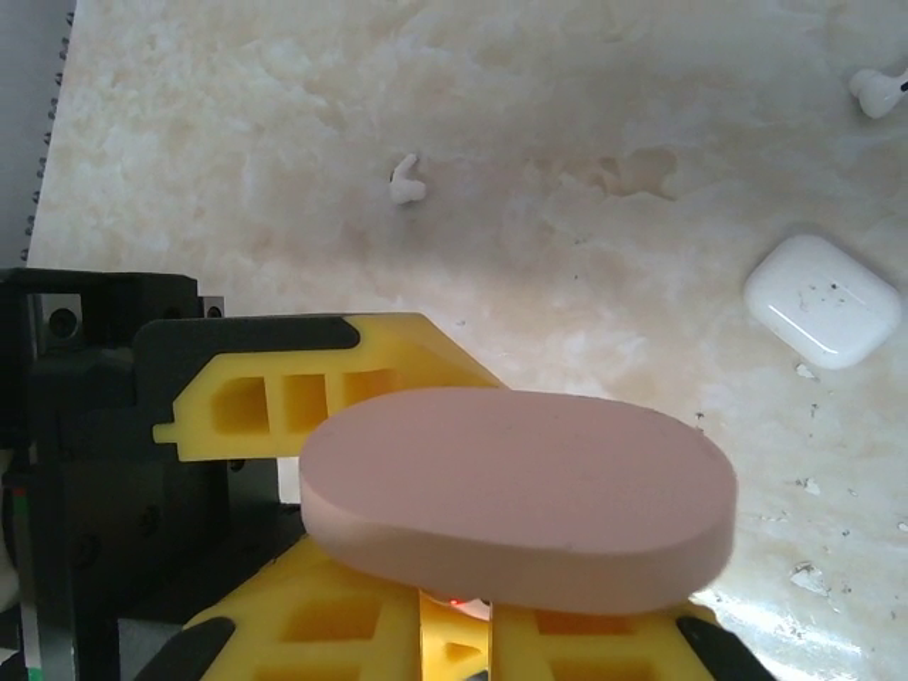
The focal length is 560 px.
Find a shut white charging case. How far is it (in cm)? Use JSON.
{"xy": [823, 301], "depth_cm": 24.3}
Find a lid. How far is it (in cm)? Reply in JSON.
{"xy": [518, 497], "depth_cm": 6.5}
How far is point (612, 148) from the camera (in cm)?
30.2
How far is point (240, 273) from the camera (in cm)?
40.5
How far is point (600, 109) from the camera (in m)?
0.30
